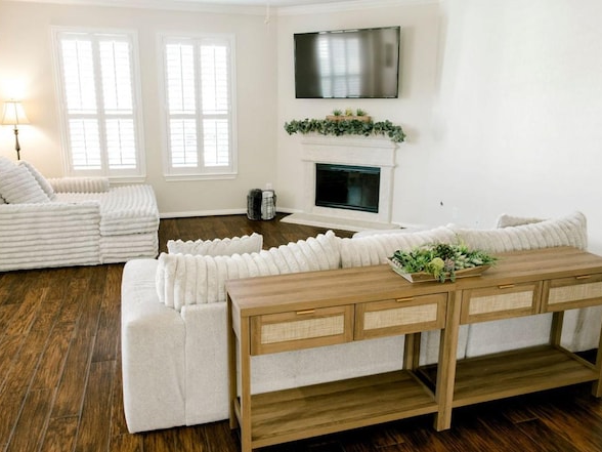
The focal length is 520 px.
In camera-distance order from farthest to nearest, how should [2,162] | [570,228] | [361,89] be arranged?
[361,89]
[2,162]
[570,228]

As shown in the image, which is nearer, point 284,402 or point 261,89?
point 284,402

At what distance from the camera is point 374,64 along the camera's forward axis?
6.43 metres

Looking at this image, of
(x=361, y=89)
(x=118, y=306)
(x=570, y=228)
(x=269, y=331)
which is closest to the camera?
(x=269, y=331)

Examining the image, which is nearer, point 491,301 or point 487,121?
point 491,301

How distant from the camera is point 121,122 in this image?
265 inches

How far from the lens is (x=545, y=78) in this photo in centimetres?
458

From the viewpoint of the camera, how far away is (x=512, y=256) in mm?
2926

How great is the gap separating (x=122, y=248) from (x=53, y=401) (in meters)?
2.46

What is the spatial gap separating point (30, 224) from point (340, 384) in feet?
11.7

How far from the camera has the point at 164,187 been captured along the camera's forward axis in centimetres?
708

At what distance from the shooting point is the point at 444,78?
6.08m

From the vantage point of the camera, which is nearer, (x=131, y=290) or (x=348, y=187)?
(x=131, y=290)

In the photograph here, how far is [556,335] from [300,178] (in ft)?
15.0

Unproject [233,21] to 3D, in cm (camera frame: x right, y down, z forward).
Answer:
(-88, -270, 686)

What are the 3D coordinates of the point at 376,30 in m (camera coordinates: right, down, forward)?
(0.91, -2.37, 6.33)

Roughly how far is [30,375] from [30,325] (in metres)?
0.78

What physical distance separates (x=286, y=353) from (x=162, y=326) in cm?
63

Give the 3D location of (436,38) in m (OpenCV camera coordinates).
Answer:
(1.59, -2.20, 6.15)

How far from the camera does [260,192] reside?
705cm

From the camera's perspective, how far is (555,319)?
3237mm

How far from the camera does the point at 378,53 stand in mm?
6387

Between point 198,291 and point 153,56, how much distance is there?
5027 millimetres
